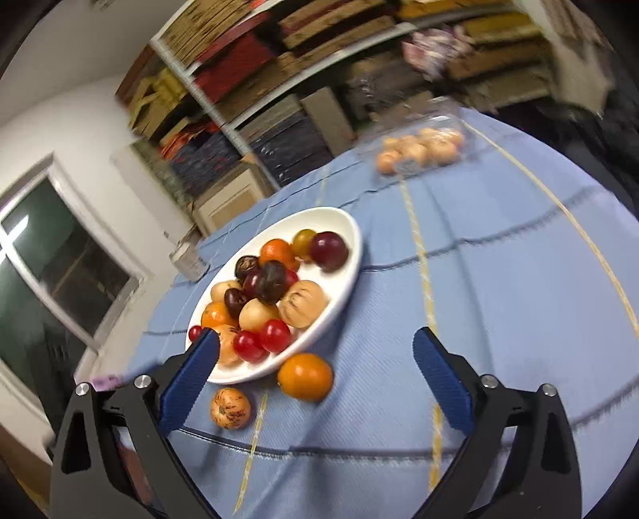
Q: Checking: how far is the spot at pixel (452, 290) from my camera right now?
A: The camera is 0.170 m from the spot at pixel (452, 290).
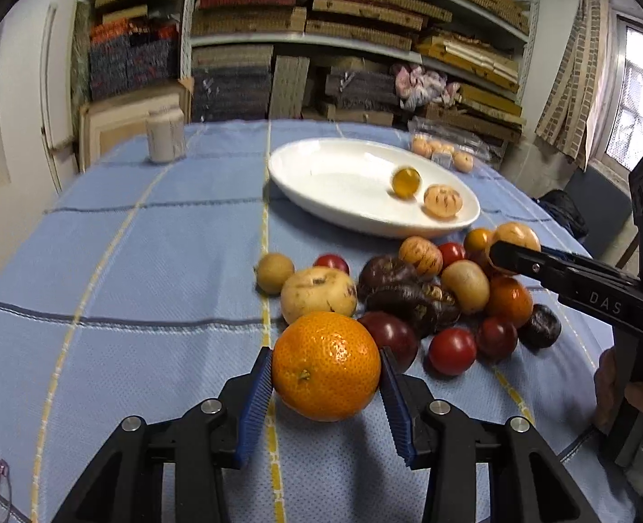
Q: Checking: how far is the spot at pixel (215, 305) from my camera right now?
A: The camera is 0.182 m from the spot at pixel (215, 305).
